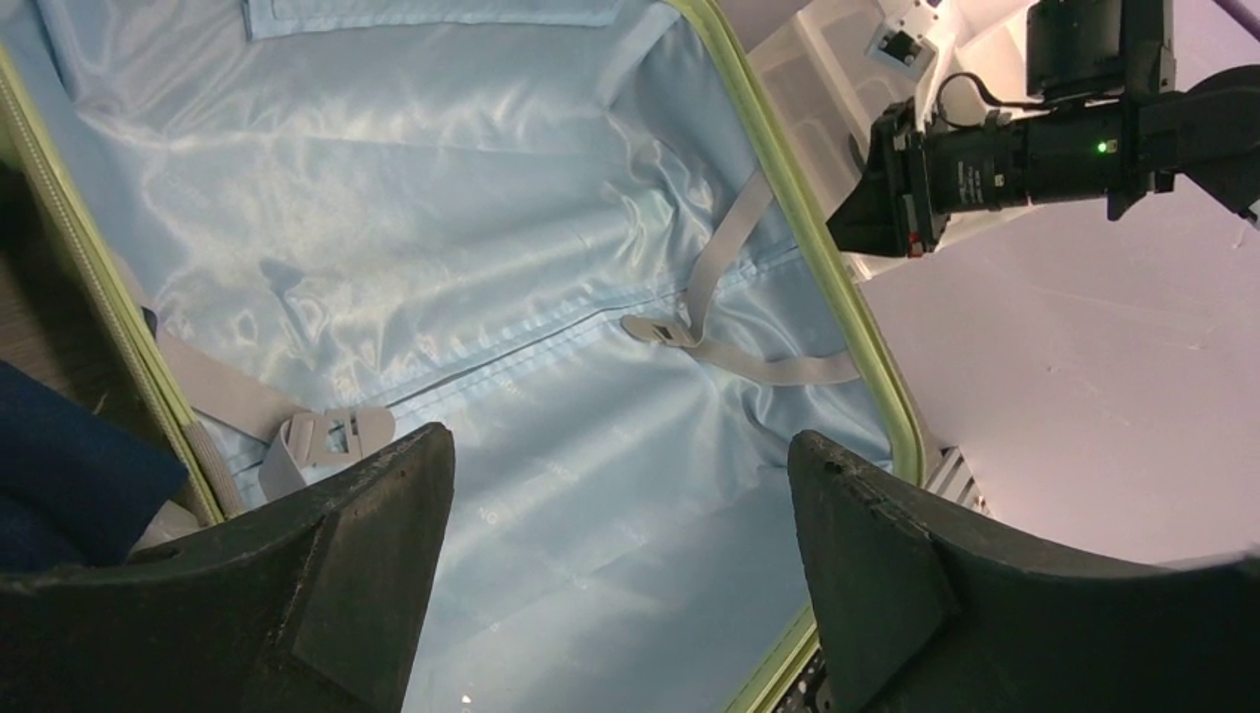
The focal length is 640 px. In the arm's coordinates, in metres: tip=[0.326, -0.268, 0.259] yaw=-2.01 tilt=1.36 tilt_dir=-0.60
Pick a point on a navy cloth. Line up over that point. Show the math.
Navy cloth: pixel (89, 482)
Spot straight below the gripper: (338, 555)
Error right in the image ≈ -0.098 m
Error up in the image ≈ -0.002 m
Image right, in the arm's axes = (cos(yaw), sin(yaw)) = (cos(-2.01), sin(-2.01)) = (-0.425, -0.905)
Image up, in the arm's axes = (-sin(yaw), cos(yaw)) = (0.905, -0.425)
Move = error right * image right + error up * image up = -0.098 * (-0.425, -0.905) + (-0.002) * (0.905, -0.425) = (0.040, 0.090) m
New position = tip + move = (0.326, -0.268) + (0.040, 0.090) = (0.366, -0.178) m
Distance to move = sqrt(0.040^2 + 0.090^2) = 0.098 m
Lined up before moving (within 0.02 m)? 0.098 >= 0.02, so no
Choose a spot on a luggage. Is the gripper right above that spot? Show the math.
Luggage: pixel (404, 204)
Spot straight below the gripper: (338, 555)
Error right in the image ≈ -0.003 m
Error up in the image ≈ 0.209 m
Image right, in the arm's axes = (cos(yaw), sin(yaw)) = (cos(-2.01), sin(-2.01)) = (-0.425, -0.905)
Image up, in the arm's axes = (-sin(yaw), cos(yaw)) = (0.905, -0.425)
Move = error right * image right + error up * image up = -0.003 * (-0.425, -0.905) + 0.209 * (0.905, -0.425) = (0.190, -0.086) m
New position = tip + move = (0.326, -0.268) + (0.190, -0.086) = (0.516, -0.354) m
Distance to move = sqrt(0.190^2 + (-0.086)^2) = 0.209 m
Lined up (within 0.02 m)? 0.209 >= 0.02, so no
